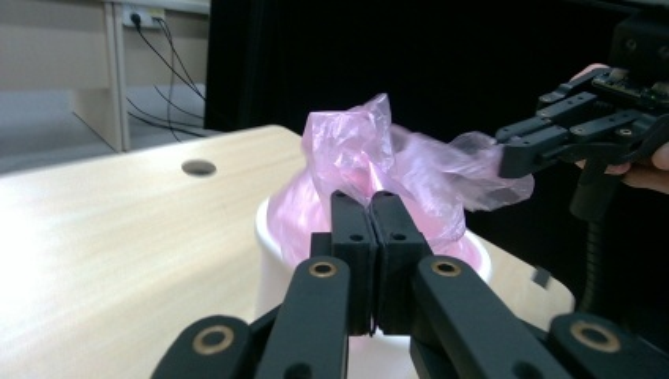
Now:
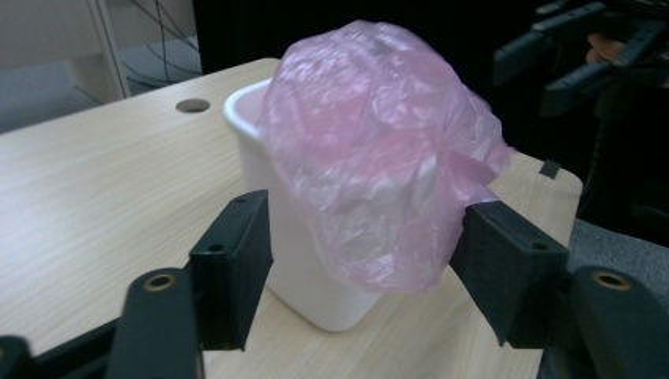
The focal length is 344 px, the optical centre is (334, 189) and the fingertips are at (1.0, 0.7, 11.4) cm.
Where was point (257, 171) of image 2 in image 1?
[274, 282]
